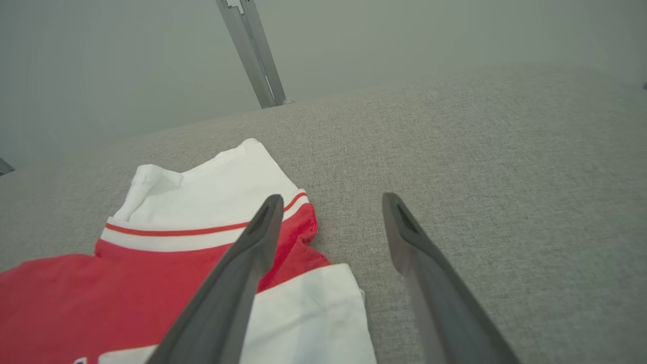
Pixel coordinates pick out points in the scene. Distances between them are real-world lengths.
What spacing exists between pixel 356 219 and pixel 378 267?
0.04 metres

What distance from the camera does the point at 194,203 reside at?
0.643 ft

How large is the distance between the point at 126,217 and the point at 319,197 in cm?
14.6

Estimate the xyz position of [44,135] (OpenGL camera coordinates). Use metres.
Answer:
(-0.780, 0.126, -0.659)

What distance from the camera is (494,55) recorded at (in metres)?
0.51

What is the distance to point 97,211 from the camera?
226 millimetres

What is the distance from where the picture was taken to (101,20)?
48.0 cm

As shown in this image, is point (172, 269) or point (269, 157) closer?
point (172, 269)

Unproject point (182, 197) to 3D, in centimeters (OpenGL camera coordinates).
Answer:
(-11.5, -1.4, -20.3)

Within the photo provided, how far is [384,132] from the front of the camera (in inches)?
8.86

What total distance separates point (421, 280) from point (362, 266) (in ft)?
0.23

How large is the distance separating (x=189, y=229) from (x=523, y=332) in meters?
0.20

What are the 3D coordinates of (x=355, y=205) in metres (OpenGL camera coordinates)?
(0.022, -0.017, -0.169)

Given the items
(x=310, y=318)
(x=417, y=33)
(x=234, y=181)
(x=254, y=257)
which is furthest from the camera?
(x=417, y=33)

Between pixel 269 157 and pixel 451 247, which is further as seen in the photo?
pixel 269 157

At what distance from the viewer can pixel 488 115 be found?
0.22 m

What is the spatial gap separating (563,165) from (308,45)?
0.48m

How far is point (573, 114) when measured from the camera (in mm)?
200

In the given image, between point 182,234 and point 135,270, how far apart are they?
0.04 m

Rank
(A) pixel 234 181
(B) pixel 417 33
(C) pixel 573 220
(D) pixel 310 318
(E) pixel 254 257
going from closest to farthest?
(E) pixel 254 257 → (D) pixel 310 318 → (C) pixel 573 220 → (A) pixel 234 181 → (B) pixel 417 33

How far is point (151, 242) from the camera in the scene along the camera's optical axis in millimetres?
172

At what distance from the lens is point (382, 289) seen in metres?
0.13

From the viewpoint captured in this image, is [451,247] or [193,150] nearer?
[451,247]
